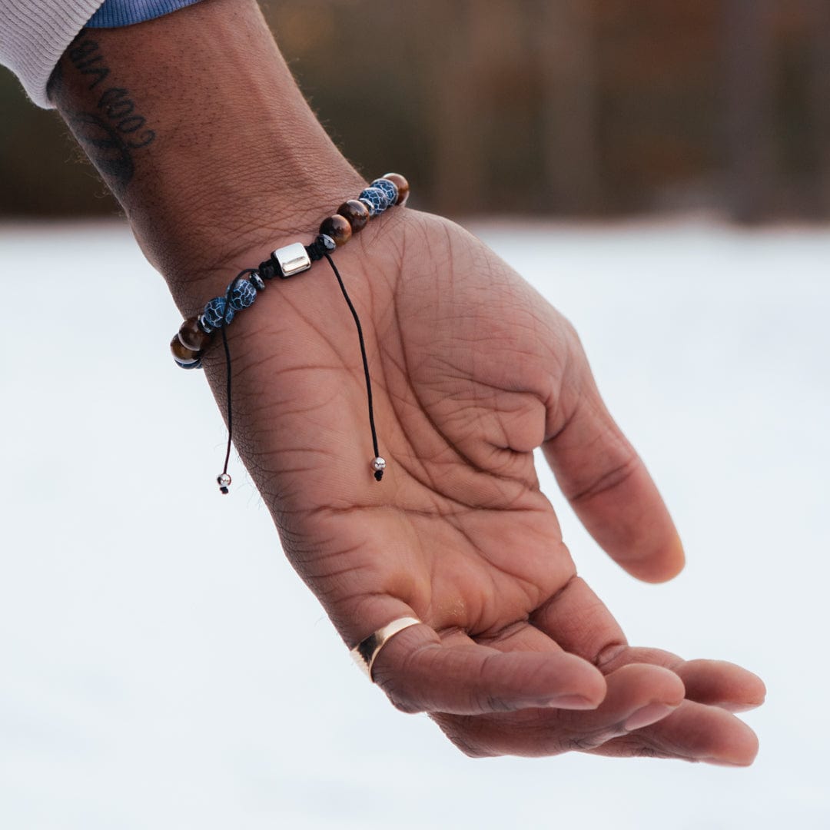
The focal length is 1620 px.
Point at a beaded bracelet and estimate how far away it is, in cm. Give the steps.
Position in the image: (284, 270)
Edges: (217, 481), (390, 173)
Apparent size = sqrt((390 - 217)^2 + (481 - 173)^2) = 353 px
Physical size ≈ 10.1 cm
Depth = focal length * physical size / apparent size = 1620 * 10.1 / 353 = 46.4 cm
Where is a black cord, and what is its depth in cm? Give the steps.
Position in the image: (364, 361)
Edges: (326, 253), (383, 476)
Apparent size = sqrt((383 - 326)^2 + (476 - 253)^2) = 230 px
Physical size ≈ 6.3 cm
Depth = focal length * physical size / apparent size = 1620 * 6.3 / 230 = 44.4 cm
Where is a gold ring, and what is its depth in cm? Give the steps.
Position in the image: (379, 642)
Edges: (356, 663), (413, 616)
Apparent size = sqrt((413 - 356)^2 + (663 - 616)^2) = 74 px
Physical size ≈ 1.9 cm
Depth = focal length * physical size / apparent size = 1620 * 1.9 / 74 = 41.6 cm
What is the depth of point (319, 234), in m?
0.471
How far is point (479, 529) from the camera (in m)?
0.464
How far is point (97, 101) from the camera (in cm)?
47.0
